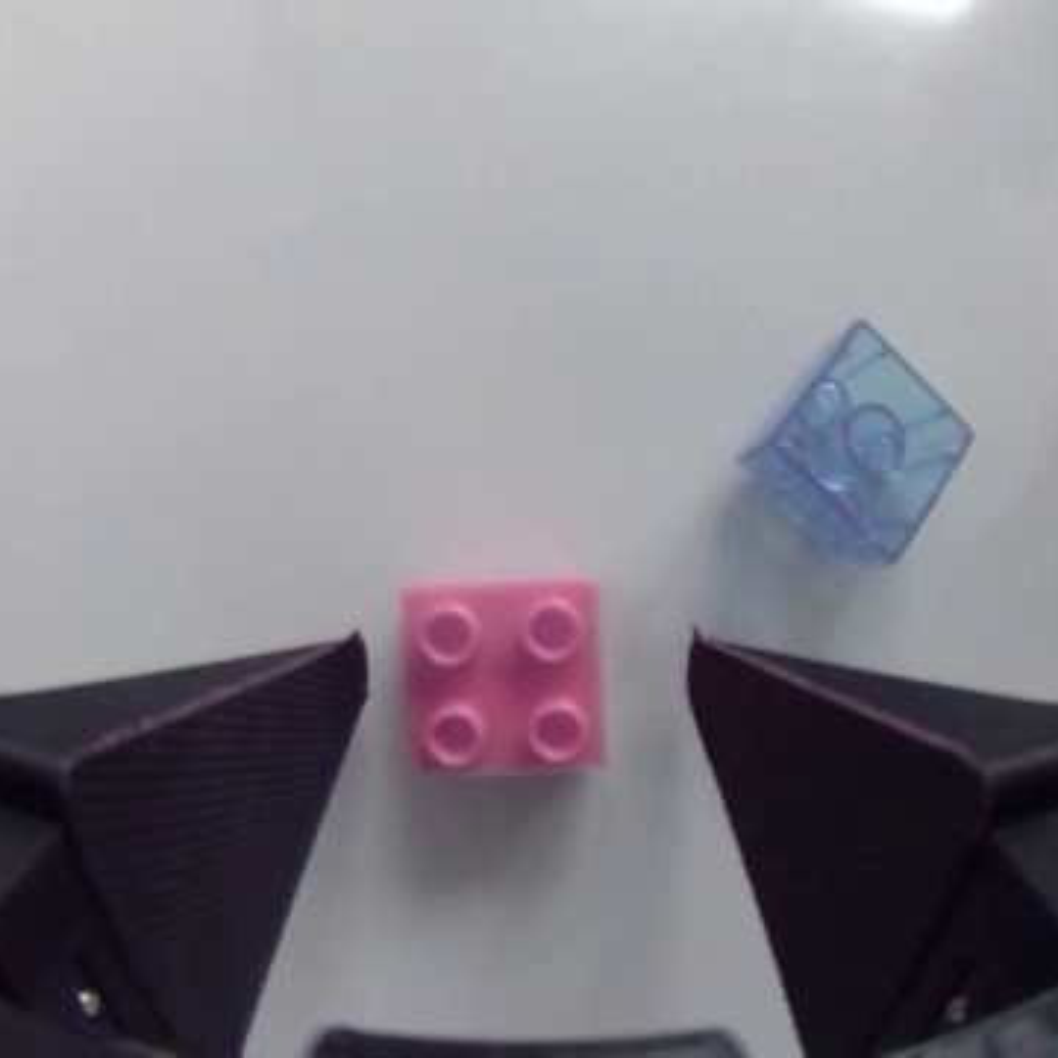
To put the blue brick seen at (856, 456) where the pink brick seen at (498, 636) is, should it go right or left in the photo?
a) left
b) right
a) left
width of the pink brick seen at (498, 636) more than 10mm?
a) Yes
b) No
a) Yes
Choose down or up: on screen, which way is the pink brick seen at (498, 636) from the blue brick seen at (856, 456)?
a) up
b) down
b) down
